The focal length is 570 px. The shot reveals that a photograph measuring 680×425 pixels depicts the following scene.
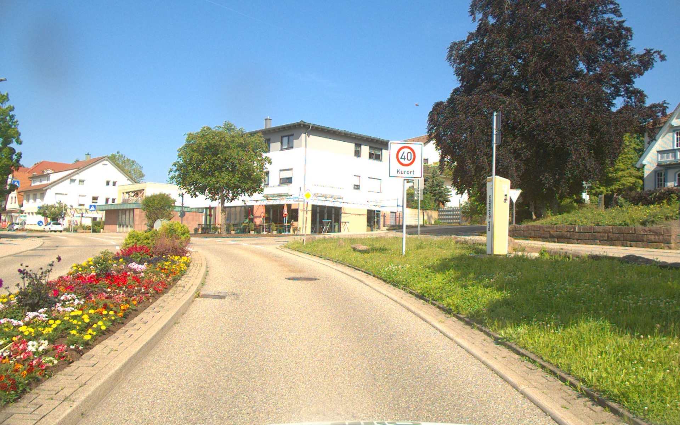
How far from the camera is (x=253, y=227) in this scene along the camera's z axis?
4468cm

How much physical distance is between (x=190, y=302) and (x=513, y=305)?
16.5ft

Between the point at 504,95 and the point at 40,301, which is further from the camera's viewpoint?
the point at 504,95

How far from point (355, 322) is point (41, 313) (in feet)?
13.1

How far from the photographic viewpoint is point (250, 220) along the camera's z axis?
165 feet

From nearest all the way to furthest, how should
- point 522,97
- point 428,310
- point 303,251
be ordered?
point 428,310
point 303,251
point 522,97

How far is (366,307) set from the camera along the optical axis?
9348 mm

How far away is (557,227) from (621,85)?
10865 millimetres

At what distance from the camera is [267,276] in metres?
14.0

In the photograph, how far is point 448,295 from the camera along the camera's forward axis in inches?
366

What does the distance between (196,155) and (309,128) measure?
10.8m

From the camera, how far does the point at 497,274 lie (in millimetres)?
10426

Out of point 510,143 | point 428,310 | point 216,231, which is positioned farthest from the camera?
point 216,231

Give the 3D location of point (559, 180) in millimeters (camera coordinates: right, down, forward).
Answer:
(12589, -1629, 33738)

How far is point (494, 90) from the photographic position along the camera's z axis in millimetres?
34441

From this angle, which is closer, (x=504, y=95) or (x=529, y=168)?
(x=529, y=168)

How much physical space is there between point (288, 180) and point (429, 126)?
15735 mm

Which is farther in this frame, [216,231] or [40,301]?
[216,231]

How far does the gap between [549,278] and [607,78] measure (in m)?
31.3

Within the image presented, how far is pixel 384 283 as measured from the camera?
12453mm

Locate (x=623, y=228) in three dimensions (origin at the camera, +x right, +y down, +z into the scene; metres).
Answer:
(12.83, 0.86, 26.38)

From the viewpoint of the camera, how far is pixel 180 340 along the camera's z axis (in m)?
6.97

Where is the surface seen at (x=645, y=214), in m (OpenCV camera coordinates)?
(14.36, 0.24, 27.42)
